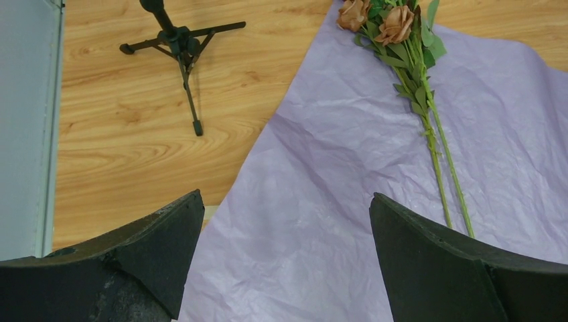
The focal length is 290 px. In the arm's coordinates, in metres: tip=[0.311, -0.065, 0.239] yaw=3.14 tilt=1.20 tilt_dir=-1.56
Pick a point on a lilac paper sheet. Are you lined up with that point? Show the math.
Lilac paper sheet: pixel (285, 265)
Spot straight below the gripper: (294, 228)
Error right in the picture ~ -0.010 m
Error up in the picture ~ -0.038 m
Picture right, in the arm's axes = (cos(yaw), sin(yaw)) = (cos(3.14), sin(3.14)) = (-1.000, 0.002)
Picture up, in the arm's axes = (-sin(yaw), cos(yaw)) = (-0.002, -1.000)
Move = error right * picture right + error up * picture up = -0.010 * (-1.000, 0.002) + (-0.038) * (-0.002, -1.000) = (0.010, 0.038) m
New position = tip + move = (0.311, -0.065) + (0.010, 0.038) = (0.321, -0.027) m
Distance to move = sqrt(0.010**2 + 0.038**2) = 0.039 m
Lined up (within 0.02 m)? 0.039 >= 0.02, so no
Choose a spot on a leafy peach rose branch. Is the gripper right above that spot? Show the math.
Leafy peach rose branch: pixel (385, 21)
Spot straight below the gripper: (294, 228)
Error right in the picture ~ 0.118 m
Error up in the picture ~ 0.258 m
Picture right, in the arm's axes = (cos(yaw), sin(yaw)) = (cos(3.14), sin(3.14)) = (-1.000, 0.002)
Picture up, in the arm's axes = (-sin(yaw), cos(yaw)) = (-0.002, -1.000)
Move = error right * picture right + error up * picture up = 0.118 * (-1.000, 0.002) + 0.258 * (-0.002, -1.000) = (-0.119, -0.258) m
New position = tip + move = (0.311, -0.065) + (-0.119, -0.258) = (0.192, -0.323) m
Distance to move = sqrt((-0.119)**2 + (-0.258)**2) = 0.284 m
Lined up (within 0.02 m)? 0.284 >= 0.02, so no
